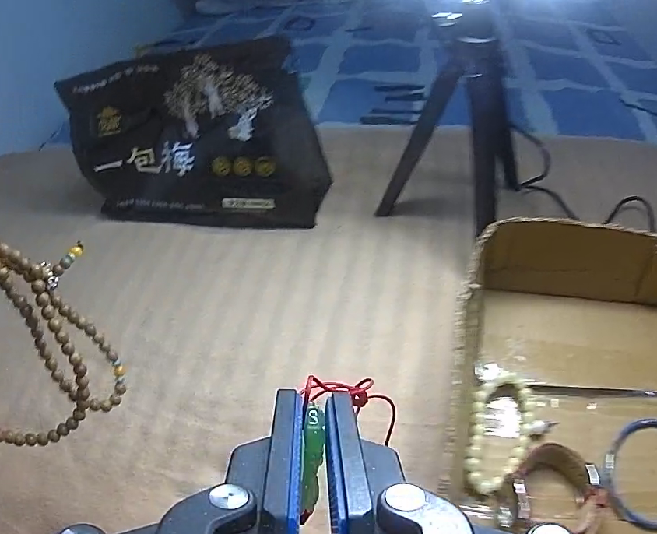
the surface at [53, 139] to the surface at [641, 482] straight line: 85 cm
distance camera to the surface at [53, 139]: 68 cm
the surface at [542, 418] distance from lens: 26 cm
